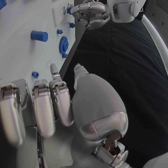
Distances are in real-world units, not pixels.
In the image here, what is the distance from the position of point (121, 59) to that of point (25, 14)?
1.049 meters

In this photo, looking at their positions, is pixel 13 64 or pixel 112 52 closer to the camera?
pixel 13 64

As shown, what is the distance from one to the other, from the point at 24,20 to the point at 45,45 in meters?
0.090

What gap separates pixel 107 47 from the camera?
969mm

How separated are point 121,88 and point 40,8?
0.825 meters

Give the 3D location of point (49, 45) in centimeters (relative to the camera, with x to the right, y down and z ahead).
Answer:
(-10.8, -9.3, 19.3)

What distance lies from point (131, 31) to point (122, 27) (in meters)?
0.227

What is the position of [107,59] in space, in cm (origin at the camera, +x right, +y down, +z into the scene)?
(29.6, -23.9, 87.2)

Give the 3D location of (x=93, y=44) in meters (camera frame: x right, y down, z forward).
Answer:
(0.143, -0.449, 0.960)

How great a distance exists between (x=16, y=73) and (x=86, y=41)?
1001 millimetres

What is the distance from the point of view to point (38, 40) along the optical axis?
0.374ft

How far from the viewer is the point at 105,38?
1.051 m

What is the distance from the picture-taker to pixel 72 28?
331mm

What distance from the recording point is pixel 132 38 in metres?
1.225

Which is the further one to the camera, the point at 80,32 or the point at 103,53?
the point at 103,53

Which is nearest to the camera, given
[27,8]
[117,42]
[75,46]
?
[27,8]

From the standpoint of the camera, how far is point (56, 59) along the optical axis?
272mm

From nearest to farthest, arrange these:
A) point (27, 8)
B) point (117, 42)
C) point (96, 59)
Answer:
point (27, 8) < point (96, 59) < point (117, 42)

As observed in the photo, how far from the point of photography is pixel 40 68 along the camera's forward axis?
7.03 inches

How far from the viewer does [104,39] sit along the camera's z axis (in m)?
1.038

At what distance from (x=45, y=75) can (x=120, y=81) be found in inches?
30.08

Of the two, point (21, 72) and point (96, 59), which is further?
point (96, 59)

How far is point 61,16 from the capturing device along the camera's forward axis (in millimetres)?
201
